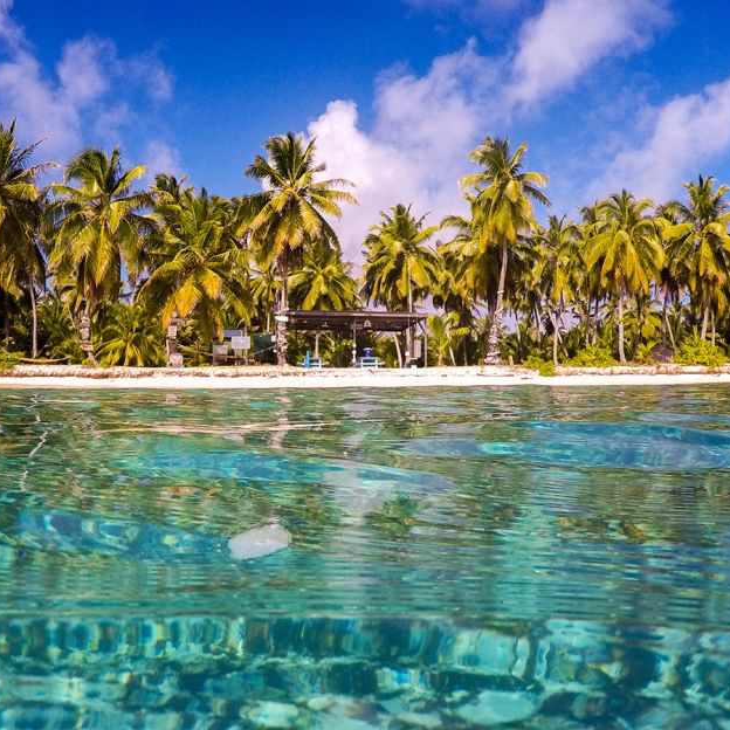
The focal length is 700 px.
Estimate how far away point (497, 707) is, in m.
2.46
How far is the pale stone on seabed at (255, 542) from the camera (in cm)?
419.9
